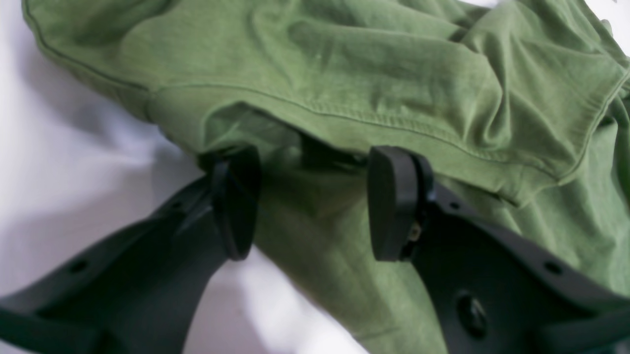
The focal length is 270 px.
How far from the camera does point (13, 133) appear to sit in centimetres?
9.7
